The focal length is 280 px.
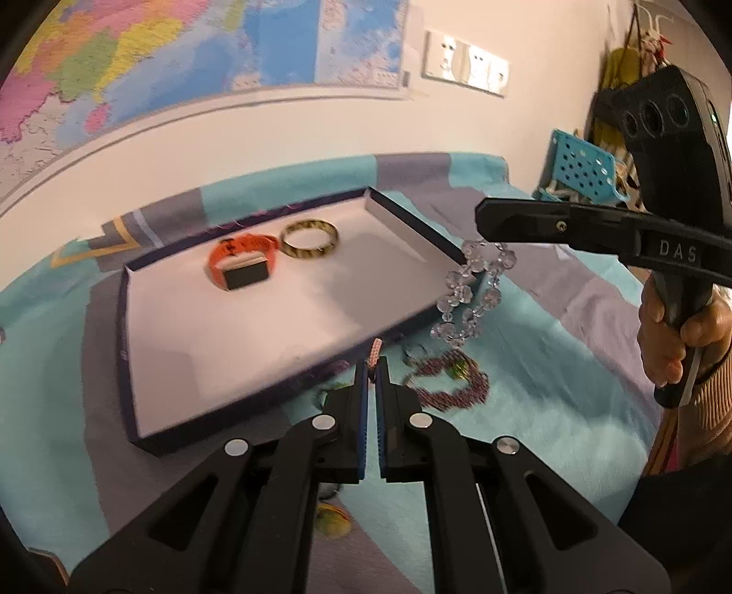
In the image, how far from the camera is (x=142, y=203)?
0.249m

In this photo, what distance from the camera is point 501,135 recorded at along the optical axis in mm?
523

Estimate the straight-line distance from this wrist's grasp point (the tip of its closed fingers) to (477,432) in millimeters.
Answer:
99

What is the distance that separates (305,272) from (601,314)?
1.116ft

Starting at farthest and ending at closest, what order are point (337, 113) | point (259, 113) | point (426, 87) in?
1. point (426, 87)
2. point (337, 113)
3. point (259, 113)

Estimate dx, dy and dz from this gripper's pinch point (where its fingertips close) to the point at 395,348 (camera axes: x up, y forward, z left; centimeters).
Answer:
(-0.6, 7.6, -2.0)

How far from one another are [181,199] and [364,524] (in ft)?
1.190

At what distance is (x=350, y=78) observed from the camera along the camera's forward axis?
29.7 cm

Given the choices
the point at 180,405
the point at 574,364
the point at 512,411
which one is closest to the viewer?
the point at 180,405

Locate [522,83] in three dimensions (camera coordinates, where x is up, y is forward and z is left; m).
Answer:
(0.494, 0.440, -0.359)

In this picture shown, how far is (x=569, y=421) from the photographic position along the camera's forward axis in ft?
0.541

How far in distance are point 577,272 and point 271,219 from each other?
15.45 inches

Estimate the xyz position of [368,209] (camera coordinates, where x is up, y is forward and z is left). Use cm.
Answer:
(10.7, 34.2, 0.1)

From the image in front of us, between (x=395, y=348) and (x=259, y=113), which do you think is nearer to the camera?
(x=395, y=348)

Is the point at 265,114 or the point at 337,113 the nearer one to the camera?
the point at 265,114

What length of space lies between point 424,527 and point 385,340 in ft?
0.418

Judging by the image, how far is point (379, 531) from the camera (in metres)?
0.115

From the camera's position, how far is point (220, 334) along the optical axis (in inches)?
7.64

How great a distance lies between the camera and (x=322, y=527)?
110 mm

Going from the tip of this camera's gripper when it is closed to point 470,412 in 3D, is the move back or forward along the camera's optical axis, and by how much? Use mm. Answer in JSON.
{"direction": "forward", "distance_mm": 43}

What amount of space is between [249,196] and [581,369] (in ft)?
1.363

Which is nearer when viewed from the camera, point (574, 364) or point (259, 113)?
point (574, 364)

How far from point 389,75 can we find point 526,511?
46.2cm

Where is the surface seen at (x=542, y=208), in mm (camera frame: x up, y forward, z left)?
(37, 101, -75)

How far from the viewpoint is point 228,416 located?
0.138 m

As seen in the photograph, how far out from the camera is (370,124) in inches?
14.32

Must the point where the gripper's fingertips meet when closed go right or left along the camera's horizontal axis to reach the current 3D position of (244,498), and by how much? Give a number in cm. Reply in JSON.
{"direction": "left", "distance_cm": 3.2}
